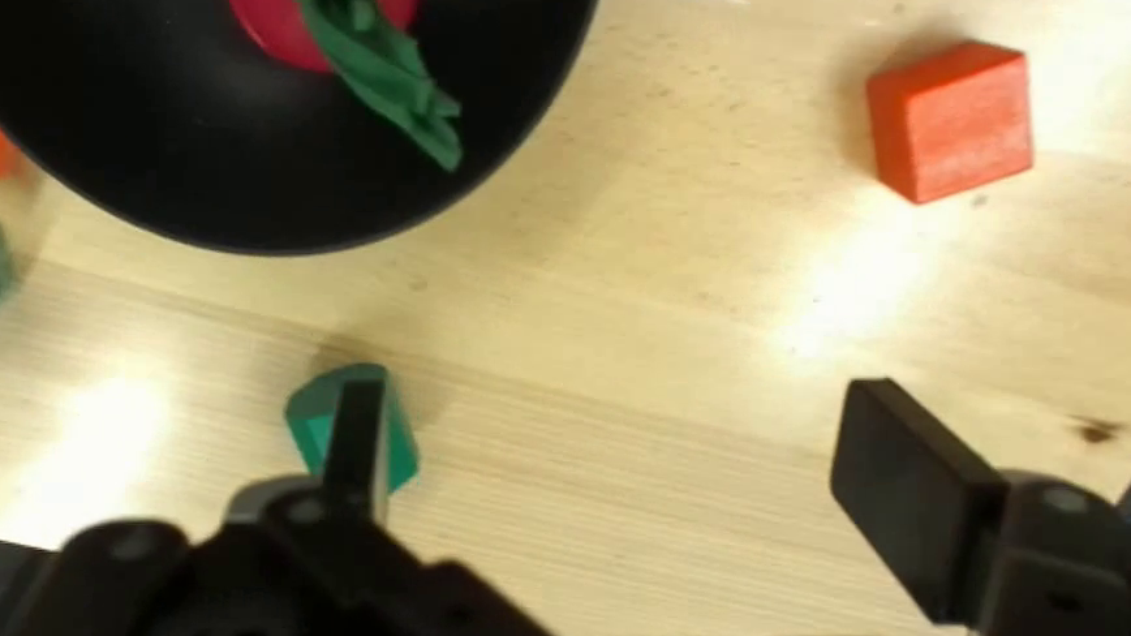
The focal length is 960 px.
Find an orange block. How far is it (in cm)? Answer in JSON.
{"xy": [947, 103], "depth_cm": 28.6}
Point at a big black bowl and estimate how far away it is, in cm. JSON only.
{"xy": [224, 145], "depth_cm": 29.1}
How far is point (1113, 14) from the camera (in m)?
0.30
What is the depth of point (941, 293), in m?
0.34
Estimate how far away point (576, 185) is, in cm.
32.2
